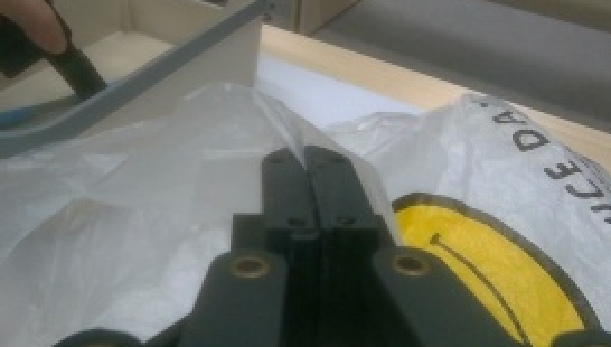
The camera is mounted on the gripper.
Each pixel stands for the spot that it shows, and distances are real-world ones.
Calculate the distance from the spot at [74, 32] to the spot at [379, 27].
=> 1808 millimeters
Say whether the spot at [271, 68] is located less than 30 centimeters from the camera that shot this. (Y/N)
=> N
